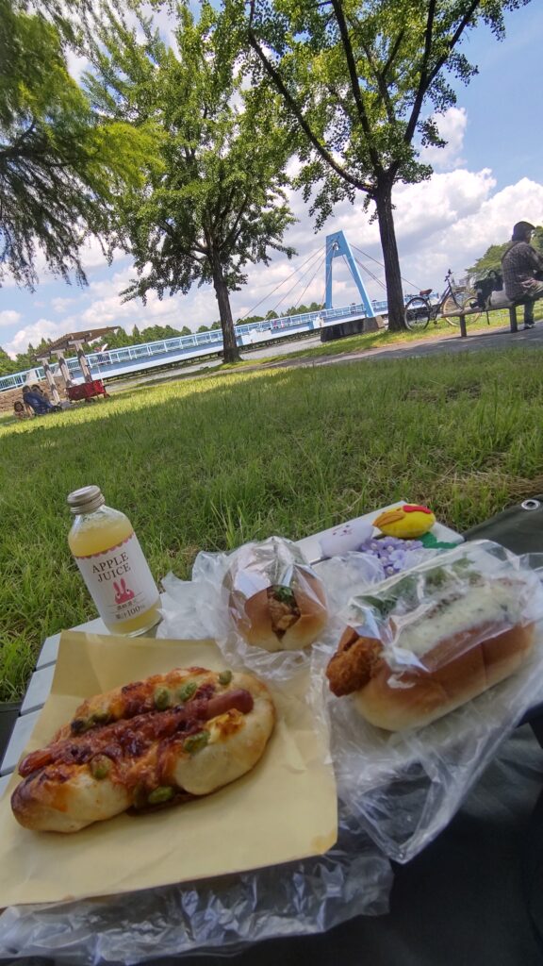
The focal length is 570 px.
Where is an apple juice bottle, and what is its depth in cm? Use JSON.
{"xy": [112, 563], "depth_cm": 45.7}
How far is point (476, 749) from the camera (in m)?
0.32
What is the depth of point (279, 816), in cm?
30.7
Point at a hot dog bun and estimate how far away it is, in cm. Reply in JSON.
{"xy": [145, 749], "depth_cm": 35.0}
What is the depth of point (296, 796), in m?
0.31
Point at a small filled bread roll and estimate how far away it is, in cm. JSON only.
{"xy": [431, 643], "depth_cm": 33.4}
